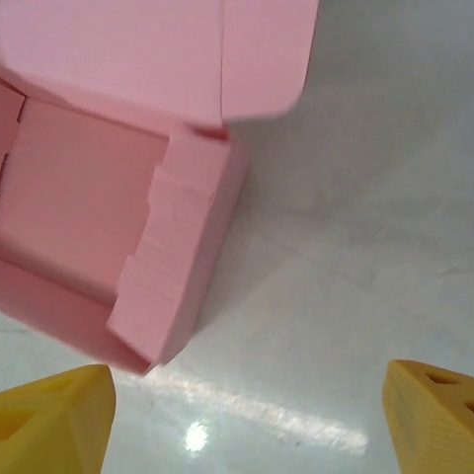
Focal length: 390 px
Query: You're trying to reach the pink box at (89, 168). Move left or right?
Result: Left.
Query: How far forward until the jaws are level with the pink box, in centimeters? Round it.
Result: ~15 cm.
